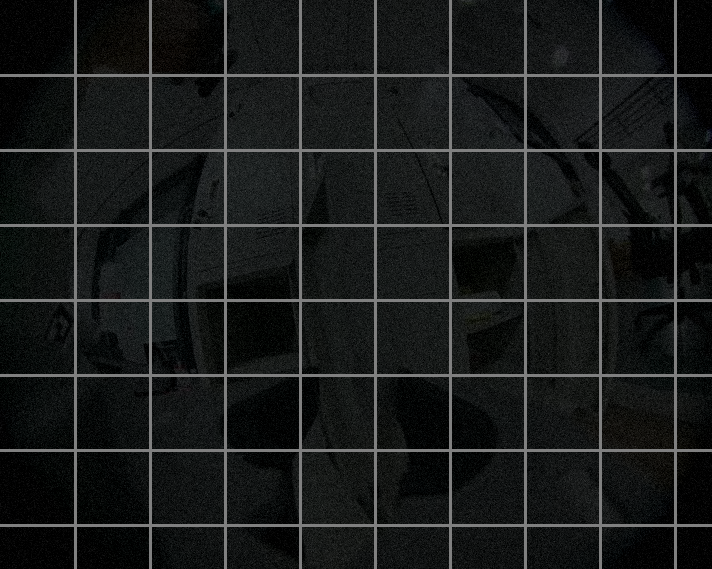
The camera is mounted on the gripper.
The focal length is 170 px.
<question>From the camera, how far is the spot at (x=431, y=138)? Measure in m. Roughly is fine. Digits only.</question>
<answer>0.38</answer>
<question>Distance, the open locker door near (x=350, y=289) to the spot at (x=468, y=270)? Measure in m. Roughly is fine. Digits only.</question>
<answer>0.72</answer>
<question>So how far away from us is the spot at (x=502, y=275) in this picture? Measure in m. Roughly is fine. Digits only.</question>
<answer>0.47</answer>
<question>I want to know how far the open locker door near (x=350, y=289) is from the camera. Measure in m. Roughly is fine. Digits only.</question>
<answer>0.10</answer>
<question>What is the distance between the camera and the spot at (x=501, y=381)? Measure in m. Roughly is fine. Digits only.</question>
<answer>0.38</answer>
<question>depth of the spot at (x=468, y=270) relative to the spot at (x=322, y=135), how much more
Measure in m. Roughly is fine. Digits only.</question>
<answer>0.27</answer>
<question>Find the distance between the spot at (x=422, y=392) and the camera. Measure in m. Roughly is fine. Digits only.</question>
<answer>0.07</answer>
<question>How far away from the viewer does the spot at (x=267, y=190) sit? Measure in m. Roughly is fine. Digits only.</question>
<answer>0.34</answer>
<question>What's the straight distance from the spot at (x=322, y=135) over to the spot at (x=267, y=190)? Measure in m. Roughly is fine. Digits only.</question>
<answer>0.23</answer>
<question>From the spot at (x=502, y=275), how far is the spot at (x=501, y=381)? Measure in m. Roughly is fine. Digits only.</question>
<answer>0.35</answer>
